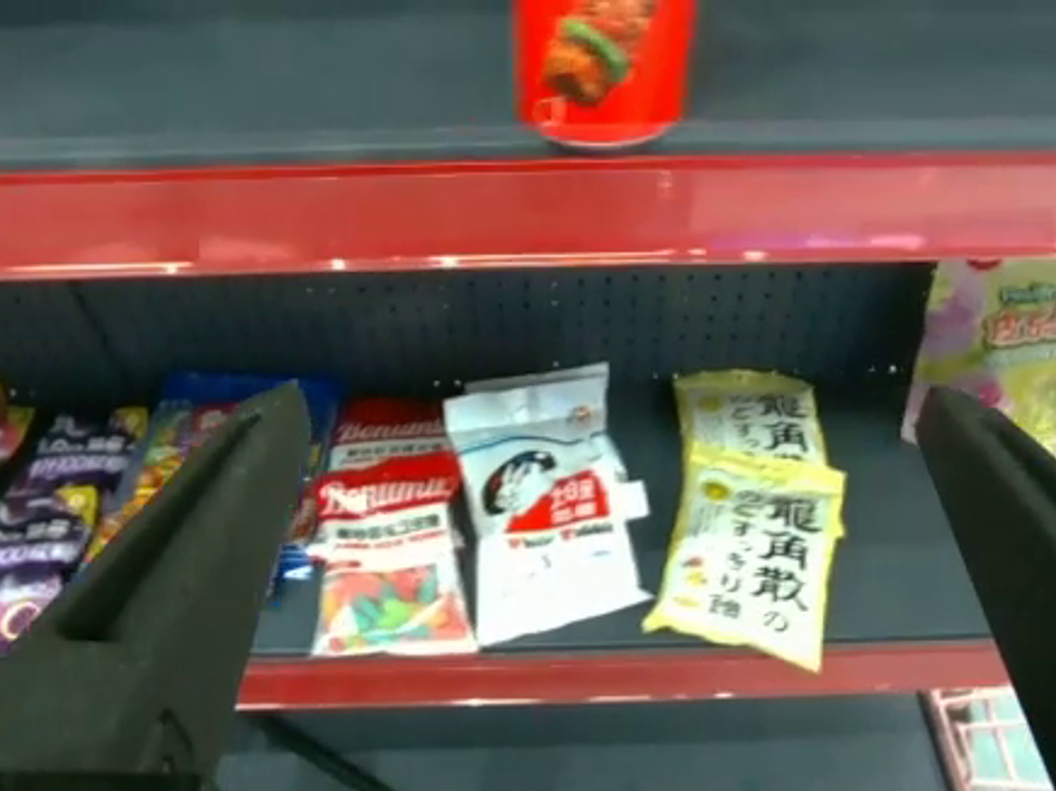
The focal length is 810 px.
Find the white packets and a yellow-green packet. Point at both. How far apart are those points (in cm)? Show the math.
White packets: at (549, 505), depth ~ 66.1 cm
Yellow-green packet: at (761, 515), depth ~ 67.1 cm
Gap across the image ~ 17.6 cm
Depth gap = 67.1 - 66.1 = 1.0 cm
Distance = sqrt(gap across the image**2 + depth gap**2) = sqrt(17.6**2 + 1.0**2) = 17.6 cm
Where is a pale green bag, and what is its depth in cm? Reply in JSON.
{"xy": [1025, 340], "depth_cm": 66.9}
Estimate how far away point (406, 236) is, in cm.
31.4
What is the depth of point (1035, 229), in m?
0.315
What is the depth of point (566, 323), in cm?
75.3
